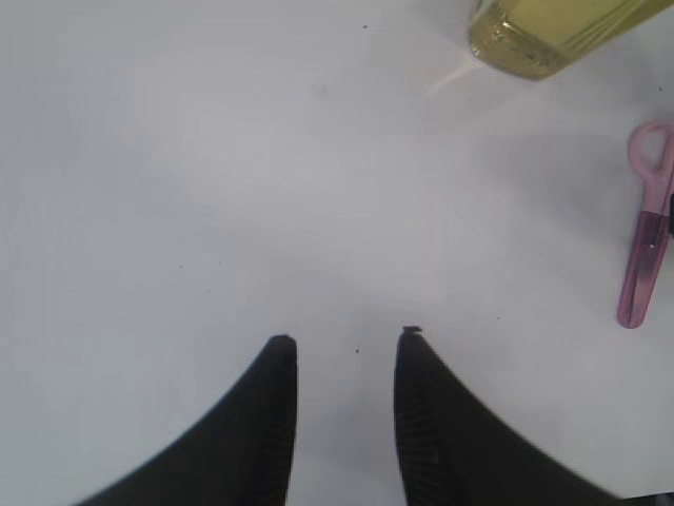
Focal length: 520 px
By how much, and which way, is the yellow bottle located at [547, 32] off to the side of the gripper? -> 4.0 in right
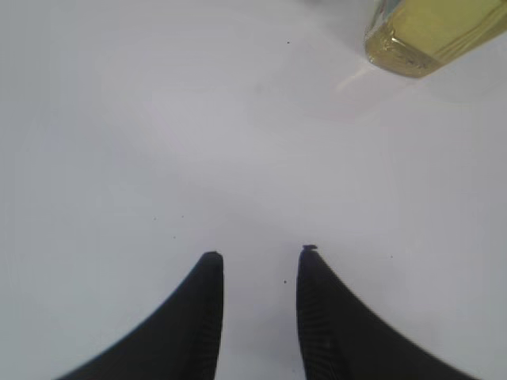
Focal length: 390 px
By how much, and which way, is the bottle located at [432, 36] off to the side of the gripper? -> 4.3 in right
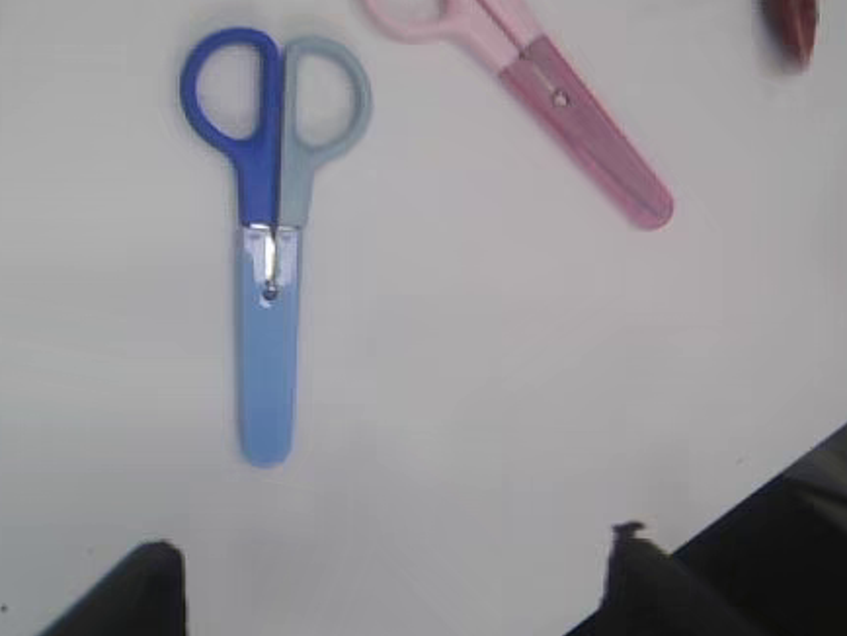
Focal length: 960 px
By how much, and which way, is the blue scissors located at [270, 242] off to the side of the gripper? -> 1.3 in left
